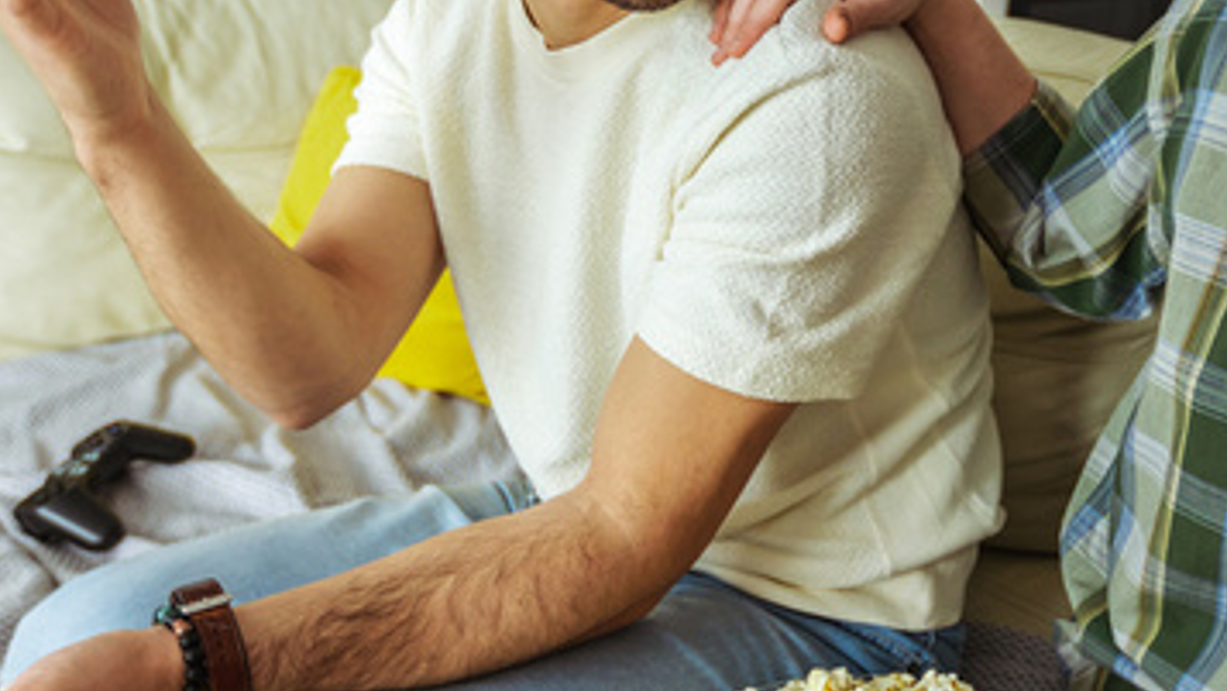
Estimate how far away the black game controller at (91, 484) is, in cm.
157.3
